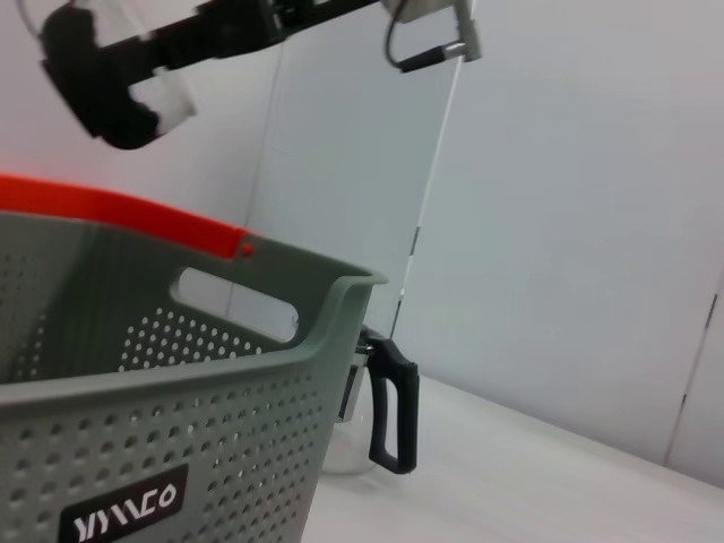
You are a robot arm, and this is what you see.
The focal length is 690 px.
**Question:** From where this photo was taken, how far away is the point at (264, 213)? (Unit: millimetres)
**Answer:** 684 mm.

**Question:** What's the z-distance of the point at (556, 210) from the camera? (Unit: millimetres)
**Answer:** 912 mm.

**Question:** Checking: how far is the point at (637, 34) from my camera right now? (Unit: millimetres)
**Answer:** 856 mm.

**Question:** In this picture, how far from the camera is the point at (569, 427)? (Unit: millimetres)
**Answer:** 920 mm.

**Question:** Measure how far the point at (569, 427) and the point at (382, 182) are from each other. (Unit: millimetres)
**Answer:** 408 mm.

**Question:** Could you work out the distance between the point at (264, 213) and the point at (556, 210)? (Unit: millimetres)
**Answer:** 423 mm.

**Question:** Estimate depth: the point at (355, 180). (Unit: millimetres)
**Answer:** 814 mm.

